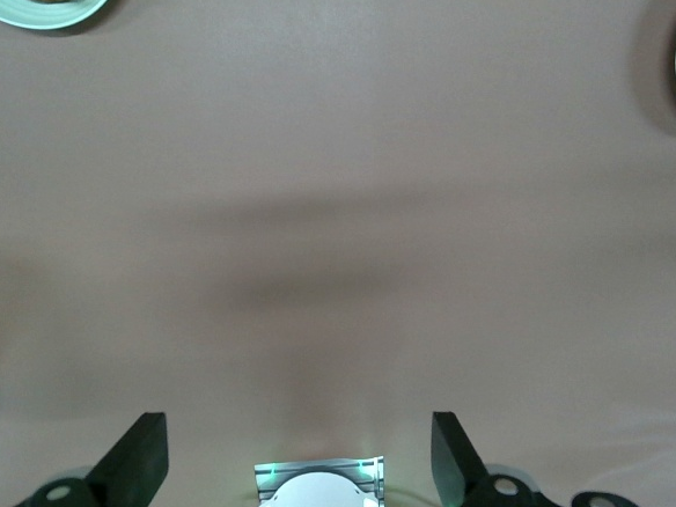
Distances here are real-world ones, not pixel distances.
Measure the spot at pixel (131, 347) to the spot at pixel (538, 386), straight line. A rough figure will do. about 57 centimetres
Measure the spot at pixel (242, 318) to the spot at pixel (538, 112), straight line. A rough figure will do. about 44 centimetres
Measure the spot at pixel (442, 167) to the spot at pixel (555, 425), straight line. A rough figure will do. about 44 centimetres
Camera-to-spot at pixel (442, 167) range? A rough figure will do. about 53 centimetres
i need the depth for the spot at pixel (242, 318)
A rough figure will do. about 59 centimetres
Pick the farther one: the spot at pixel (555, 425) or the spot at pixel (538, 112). the spot at pixel (555, 425)
